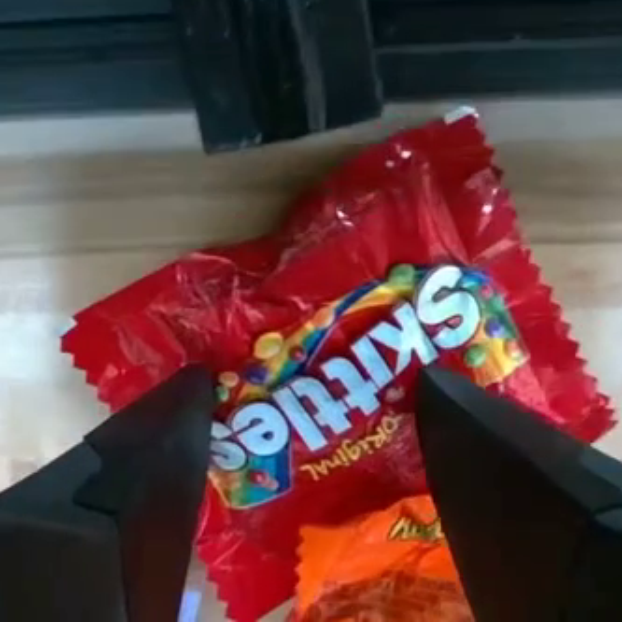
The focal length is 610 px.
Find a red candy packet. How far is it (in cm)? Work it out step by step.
Location: (387, 286)
Edge pixels: (270, 236), (407, 495)
Span in pixels = √((407 - 270)² + (495 - 236)²) = 293 px
Physical span ≈ 4.8 cm
Distance from the camera = focal length · physical span / span in pixels = 610 · 4.8 / 293 = 10.0 cm
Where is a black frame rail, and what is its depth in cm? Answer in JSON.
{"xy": [355, 32], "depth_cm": 7.9}
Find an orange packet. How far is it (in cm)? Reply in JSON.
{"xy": [376, 563], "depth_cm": 9.9}
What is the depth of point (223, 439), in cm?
9.8
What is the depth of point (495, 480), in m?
0.078
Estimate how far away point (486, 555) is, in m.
0.081
